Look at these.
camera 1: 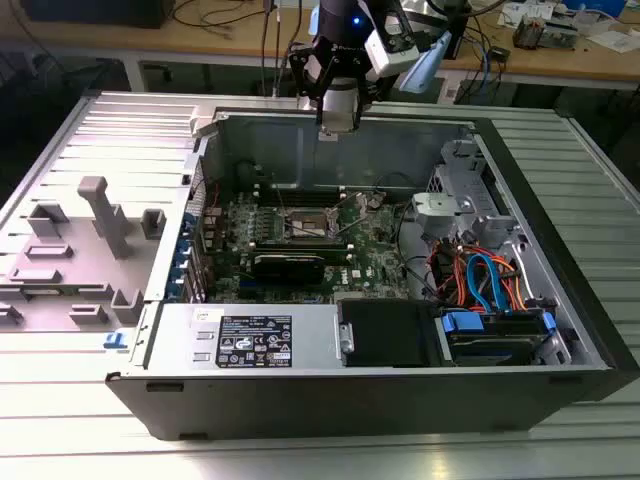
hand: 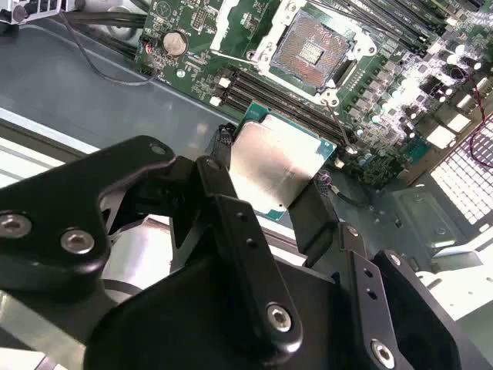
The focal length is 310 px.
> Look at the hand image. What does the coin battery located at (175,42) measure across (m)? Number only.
0.022
